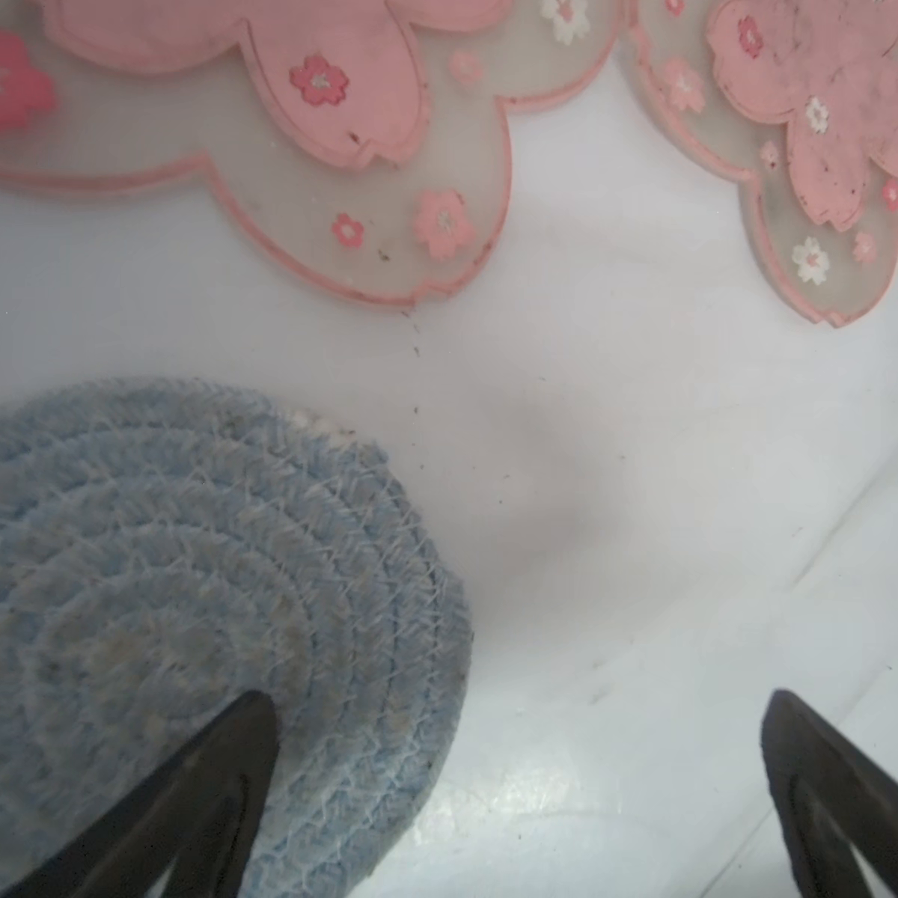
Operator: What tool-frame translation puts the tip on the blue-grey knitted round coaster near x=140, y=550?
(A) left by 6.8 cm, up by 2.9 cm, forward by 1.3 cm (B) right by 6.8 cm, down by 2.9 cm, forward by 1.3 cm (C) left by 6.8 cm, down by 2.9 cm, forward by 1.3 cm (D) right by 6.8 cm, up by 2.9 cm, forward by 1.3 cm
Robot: (A) left by 6.8 cm, up by 2.9 cm, forward by 1.3 cm
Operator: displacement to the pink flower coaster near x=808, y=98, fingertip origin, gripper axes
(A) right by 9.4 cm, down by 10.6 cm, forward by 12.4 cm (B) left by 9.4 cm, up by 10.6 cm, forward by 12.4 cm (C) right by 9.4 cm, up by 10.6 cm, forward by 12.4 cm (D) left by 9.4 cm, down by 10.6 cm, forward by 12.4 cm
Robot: (C) right by 9.4 cm, up by 10.6 cm, forward by 12.4 cm
